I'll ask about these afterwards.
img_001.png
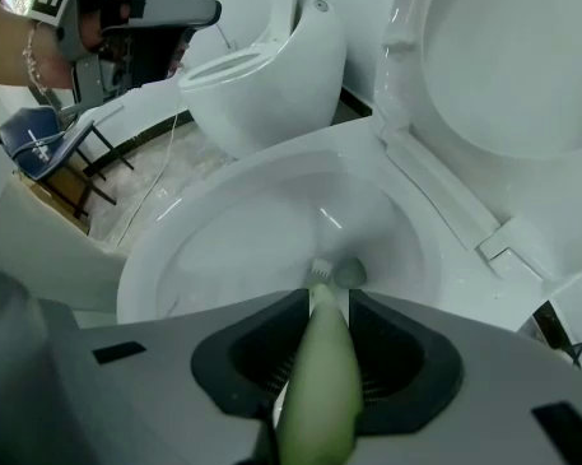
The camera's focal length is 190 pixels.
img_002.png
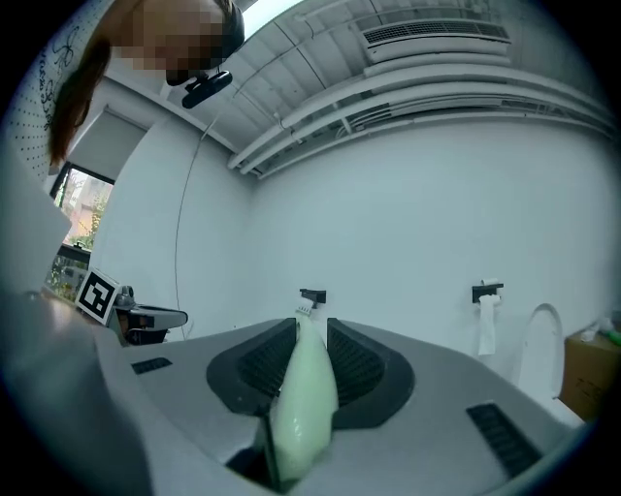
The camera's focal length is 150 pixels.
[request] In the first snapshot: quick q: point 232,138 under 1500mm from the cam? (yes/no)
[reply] yes
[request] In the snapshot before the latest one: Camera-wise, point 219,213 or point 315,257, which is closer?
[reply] point 219,213
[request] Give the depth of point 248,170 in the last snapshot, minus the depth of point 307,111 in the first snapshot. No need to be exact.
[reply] 1022mm
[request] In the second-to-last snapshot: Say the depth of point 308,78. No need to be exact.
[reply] approx. 516mm
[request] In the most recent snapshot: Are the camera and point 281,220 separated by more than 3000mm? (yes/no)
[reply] no
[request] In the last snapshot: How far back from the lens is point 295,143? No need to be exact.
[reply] approx. 1658mm
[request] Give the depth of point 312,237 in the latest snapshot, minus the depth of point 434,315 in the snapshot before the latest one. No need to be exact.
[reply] 1159mm
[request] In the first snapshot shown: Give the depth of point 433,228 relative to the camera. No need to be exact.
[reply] approx. 183mm
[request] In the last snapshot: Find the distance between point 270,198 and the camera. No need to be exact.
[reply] approx. 1682mm
